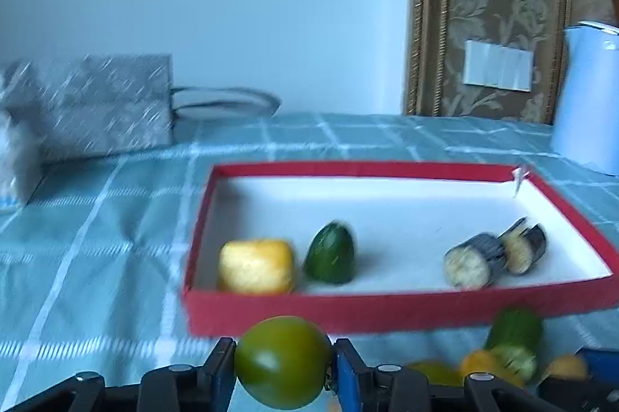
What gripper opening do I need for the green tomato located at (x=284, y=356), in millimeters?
29 millimeters

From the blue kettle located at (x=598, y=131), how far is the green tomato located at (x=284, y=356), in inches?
25.4 inches

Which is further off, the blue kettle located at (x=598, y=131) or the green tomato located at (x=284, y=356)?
the blue kettle

